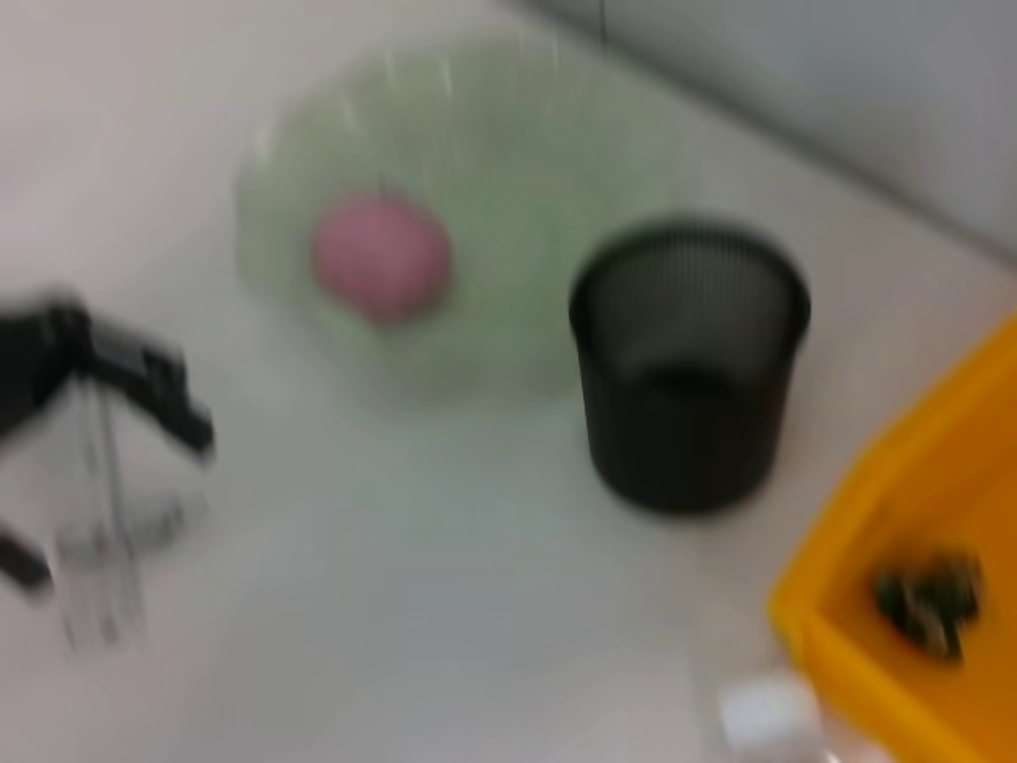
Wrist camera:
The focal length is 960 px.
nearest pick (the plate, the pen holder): pen holder
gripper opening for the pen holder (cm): 8
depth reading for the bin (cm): 35
